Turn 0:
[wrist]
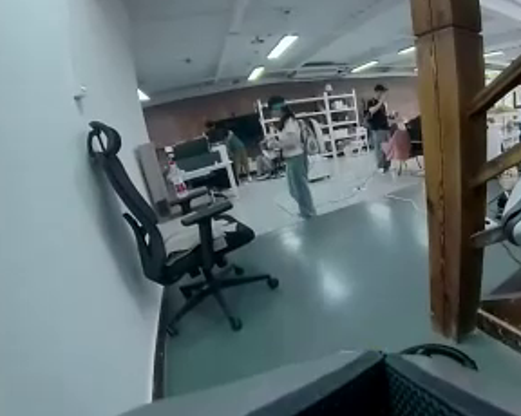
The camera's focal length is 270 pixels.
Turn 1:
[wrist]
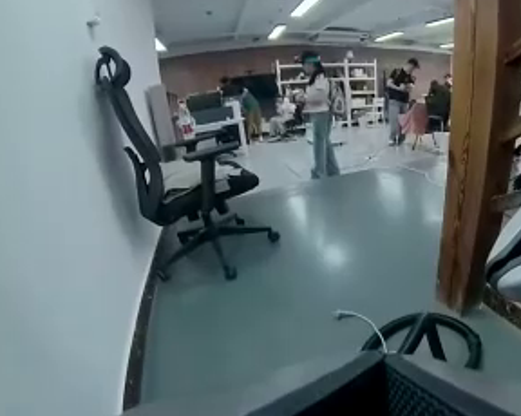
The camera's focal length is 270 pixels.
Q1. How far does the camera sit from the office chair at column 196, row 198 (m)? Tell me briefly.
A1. It's roughly 1.37 metres from the lens.

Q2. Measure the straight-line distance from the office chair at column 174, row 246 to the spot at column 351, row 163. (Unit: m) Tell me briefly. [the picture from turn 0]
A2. About 4.84 metres apart.

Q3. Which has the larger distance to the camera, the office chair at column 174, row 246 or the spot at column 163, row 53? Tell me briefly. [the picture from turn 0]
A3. The spot at column 163, row 53, I'd say.

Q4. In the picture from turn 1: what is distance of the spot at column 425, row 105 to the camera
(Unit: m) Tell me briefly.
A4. Maybe 3.97 metres.

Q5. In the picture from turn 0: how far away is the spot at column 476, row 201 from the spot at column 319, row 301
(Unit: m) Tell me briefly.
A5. 1.04 metres or so.

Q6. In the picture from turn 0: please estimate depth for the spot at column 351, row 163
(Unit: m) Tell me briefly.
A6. Depth: 5.52 metres.

